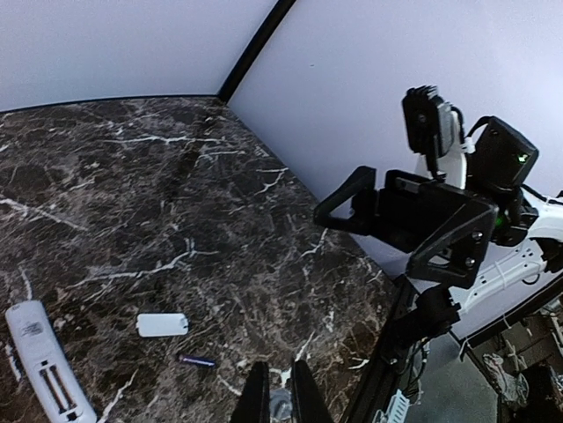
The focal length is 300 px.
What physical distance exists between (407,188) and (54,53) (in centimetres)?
57.2

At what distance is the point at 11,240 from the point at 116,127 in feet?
0.984

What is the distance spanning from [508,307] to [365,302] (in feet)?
1.454

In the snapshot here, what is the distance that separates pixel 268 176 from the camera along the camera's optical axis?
679mm

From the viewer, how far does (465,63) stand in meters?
0.526

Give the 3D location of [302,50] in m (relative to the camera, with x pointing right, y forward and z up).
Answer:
(0.075, 0.721, 0.429)

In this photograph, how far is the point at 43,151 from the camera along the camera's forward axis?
0.364 meters

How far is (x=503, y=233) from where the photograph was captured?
26.9cm

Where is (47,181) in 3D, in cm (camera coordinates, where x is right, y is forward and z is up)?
(-32.0, 34.2, 4.3)

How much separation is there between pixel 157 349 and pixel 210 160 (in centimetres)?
38.9

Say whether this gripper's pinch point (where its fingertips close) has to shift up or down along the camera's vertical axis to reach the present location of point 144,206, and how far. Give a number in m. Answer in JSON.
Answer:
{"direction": "up", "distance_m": 0.063}

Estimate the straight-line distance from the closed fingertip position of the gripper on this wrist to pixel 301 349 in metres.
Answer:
0.359

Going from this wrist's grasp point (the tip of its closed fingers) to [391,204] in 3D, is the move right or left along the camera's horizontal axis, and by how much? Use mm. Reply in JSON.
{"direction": "right", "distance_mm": 109}

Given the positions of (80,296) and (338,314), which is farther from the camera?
(338,314)

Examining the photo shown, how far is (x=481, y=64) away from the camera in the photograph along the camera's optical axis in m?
0.507

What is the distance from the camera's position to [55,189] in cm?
34.4

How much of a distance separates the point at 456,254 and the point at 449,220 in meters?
0.033

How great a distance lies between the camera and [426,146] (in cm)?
21.8

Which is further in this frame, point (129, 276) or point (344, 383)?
point (344, 383)

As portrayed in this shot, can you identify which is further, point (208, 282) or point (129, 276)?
point (208, 282)

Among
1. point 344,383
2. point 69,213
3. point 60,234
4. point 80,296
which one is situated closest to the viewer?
point 80,296

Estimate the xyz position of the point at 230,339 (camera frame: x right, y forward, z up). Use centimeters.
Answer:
(-5.7, 36.6, -16.4)

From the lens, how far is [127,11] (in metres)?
0.424

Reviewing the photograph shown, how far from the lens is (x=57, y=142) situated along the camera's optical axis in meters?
0.390

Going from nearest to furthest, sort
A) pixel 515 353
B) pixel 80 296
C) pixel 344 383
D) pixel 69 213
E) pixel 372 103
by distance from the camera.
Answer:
pixel 80 296
pixel 69 213
pixel 344 383
pixel 372 103
pixel 515 353

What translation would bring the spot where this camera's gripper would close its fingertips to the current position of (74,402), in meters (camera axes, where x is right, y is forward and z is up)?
(-0.187, 0.106, -0.121)

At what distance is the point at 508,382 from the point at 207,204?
3562mm
